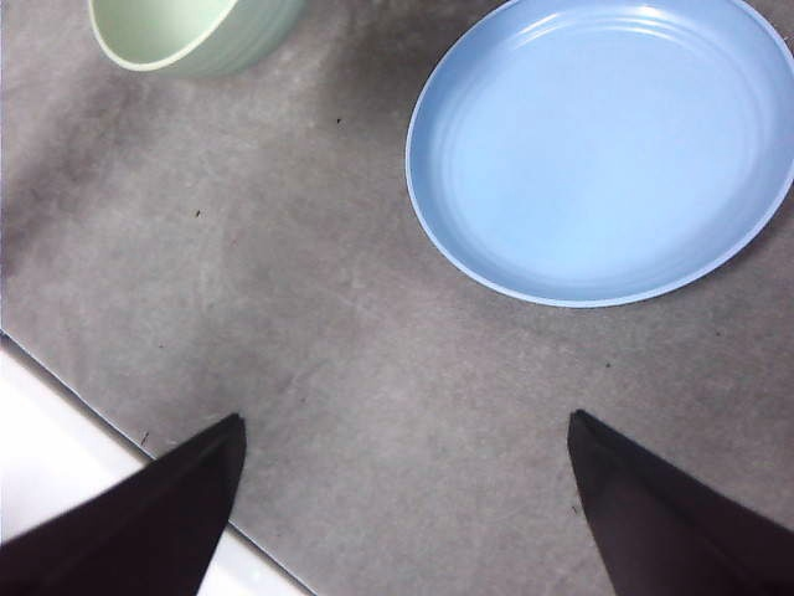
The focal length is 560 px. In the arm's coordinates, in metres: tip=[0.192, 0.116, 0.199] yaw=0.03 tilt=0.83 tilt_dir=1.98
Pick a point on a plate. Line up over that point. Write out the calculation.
Plate: at (602, 149)
Spot straight below the gripper: (541, 484)
Gap right in the image ≈ 0.049 m
Gap up in the image ≈ 0.176 m
Image right, in the arm's axes = (cos(yaw), sin(yaw)) = (cos(0.03), sin(0.03)) = (1.000, 0.030)
Image up, in the arm's axes = (-sin(yaw), cos(yaw)) = (-0.030, 1.000)
Move = gap right * image right + gap up * image up = 0.049 * (1.000, 0.030) + 0.176 * (-0.030, 1.000) = (0.044, 0.177) m
Goal = tip + move = (0.192, 0.116) + (0.044, 0.177) = (0.236, 0.293) m
Distance to move = sqrt(0.044^2 + 0.177^2) = 0.182 m
Lined up before moving (within 0.02 m)? 0.182 >= 0.02, so no
